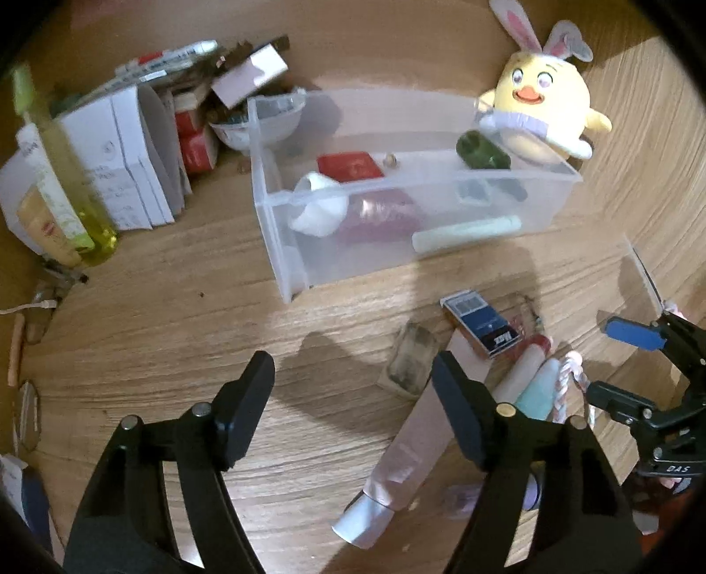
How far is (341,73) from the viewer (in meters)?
0.27

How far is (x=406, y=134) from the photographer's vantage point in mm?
258

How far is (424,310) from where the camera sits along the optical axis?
167mm

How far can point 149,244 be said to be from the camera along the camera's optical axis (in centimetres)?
18.7

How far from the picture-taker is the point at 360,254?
159 millimetres

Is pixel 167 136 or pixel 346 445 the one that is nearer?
pixel 346 445

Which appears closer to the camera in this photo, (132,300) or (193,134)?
(132,300)

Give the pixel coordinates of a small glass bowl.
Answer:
(264, 118)

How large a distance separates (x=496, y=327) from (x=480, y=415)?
0.281 feet

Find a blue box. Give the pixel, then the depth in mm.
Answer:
(481,325), 143 mm

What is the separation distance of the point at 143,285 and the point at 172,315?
0.152 feet

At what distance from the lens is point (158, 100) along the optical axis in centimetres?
13.4

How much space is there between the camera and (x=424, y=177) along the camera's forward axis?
121 mm

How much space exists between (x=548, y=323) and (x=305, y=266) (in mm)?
177

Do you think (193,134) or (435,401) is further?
(193,134)

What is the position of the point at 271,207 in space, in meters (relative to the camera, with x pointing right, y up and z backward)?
(-0.032, 0.031, -0.103)

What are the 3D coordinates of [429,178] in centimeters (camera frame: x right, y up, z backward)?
(3.7, 5.2, -12.1)

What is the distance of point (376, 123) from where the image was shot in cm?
23.8

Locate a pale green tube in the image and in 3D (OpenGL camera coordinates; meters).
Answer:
(468, 230), at (0.082, 0.039, -0.178)

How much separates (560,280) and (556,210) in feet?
0.22

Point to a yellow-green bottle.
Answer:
[66,177]

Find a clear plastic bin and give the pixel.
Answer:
[533, 200]

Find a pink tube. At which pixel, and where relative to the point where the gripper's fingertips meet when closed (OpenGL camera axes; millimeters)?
[399, 459], offset (22, -44, 28)
